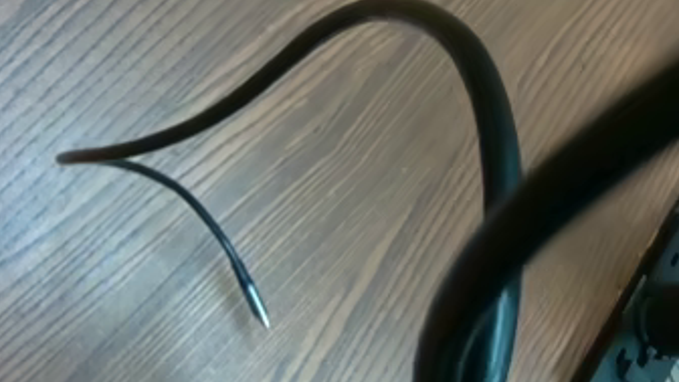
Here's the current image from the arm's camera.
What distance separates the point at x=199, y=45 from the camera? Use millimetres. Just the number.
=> 465
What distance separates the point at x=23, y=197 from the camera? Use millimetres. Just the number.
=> 413
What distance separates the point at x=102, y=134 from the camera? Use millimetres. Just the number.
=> 434
